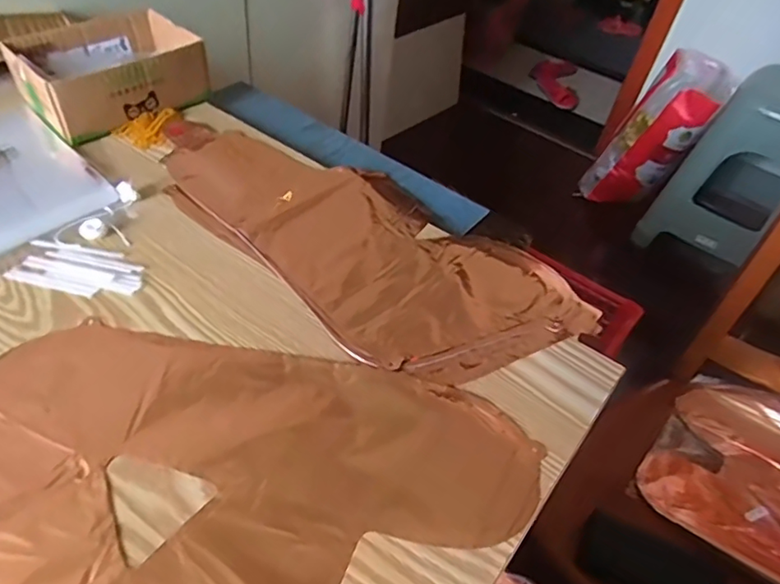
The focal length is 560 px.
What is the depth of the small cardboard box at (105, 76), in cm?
66.4
